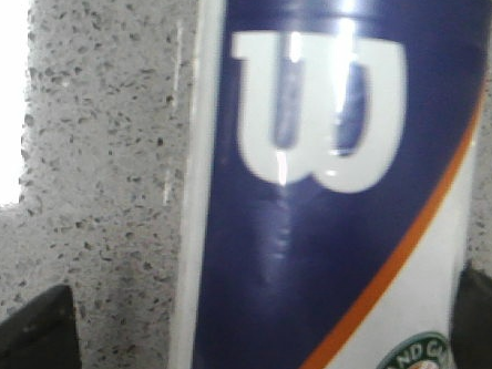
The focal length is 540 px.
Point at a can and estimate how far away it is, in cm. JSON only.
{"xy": [341, 48], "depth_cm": 10.1}
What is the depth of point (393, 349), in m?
0.11
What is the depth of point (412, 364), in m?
0.11
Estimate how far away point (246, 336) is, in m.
0.11
